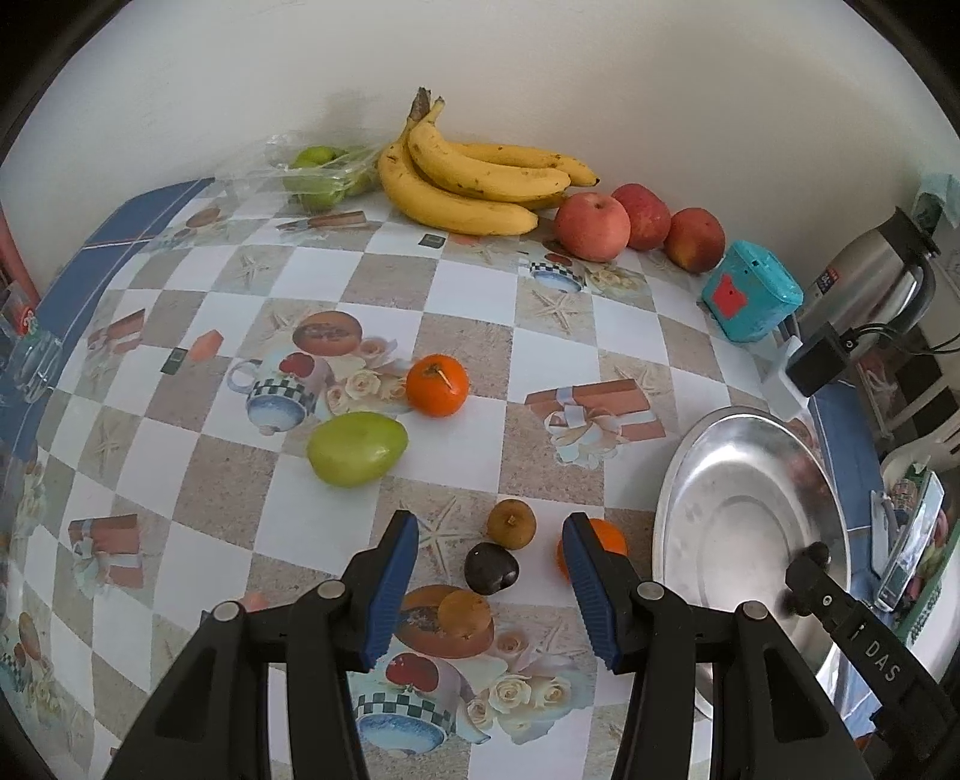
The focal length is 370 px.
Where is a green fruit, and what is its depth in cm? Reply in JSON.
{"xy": [354, 448], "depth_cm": 17.4}
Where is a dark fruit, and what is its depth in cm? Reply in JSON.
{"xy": [491, 570], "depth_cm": 17.0}
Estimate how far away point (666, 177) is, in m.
0.345
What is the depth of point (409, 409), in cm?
22.5
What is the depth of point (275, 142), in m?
0.306
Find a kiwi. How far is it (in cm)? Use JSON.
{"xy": [511, 524], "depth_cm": 17.9}
